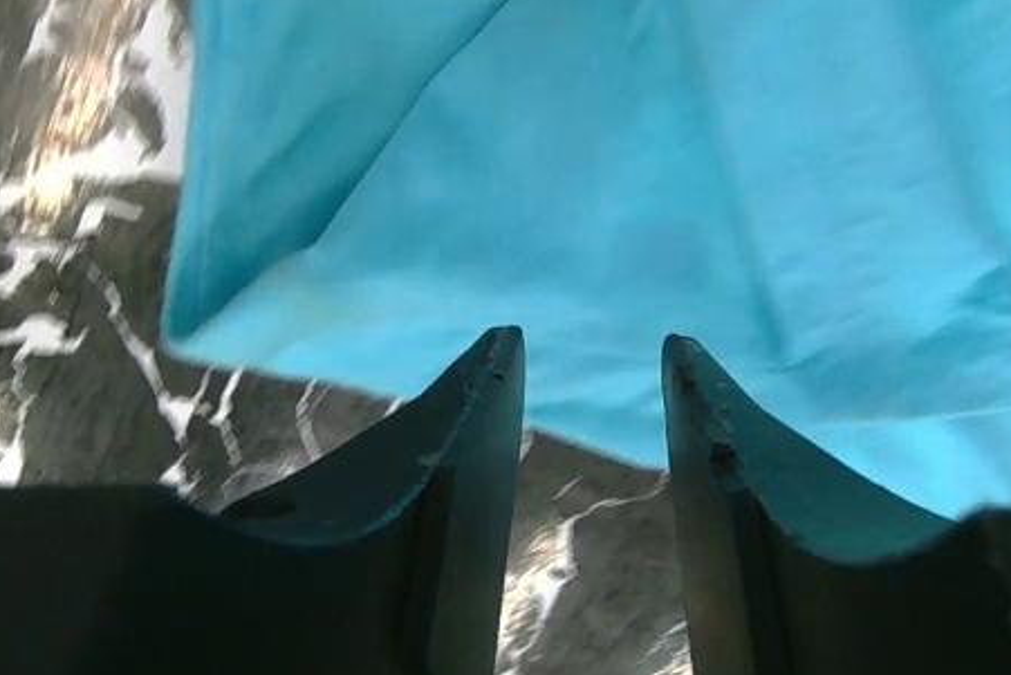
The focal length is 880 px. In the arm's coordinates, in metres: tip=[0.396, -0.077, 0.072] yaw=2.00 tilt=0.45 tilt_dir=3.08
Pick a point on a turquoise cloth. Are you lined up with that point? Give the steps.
Turquoise cloth: at (857, 43)
Spot straight below the gripper: (549, 238)
Offset right in the image: about 0.066 m
Offset up in the image: about 0.039 m
Image right, in the arm's axes = (cos(yaw), sin(yaw)) = (cos(2.00), sin(2.00)) = (-0.416, 0.909)
Image up, in the arm's axes = (-sin(yaw), cos(yaw)) = (-0.909, -0.416)
Move = offset right * image right + offset up * image up = 0.066 * (-0.416, 0.909) + 0.039 * (-0.909, -0.416) = (-0.063, 0.044) m
New position = tip + move = (0.396, -0.077) + (-0.063, 0.044) = (0.333, -0.033) m
Length of the move = sqrt((-0.063)^2 + 0.044^2) = 0.077 m
Lined up (within 0.02 m)? 0.077 >= 0.02, so no
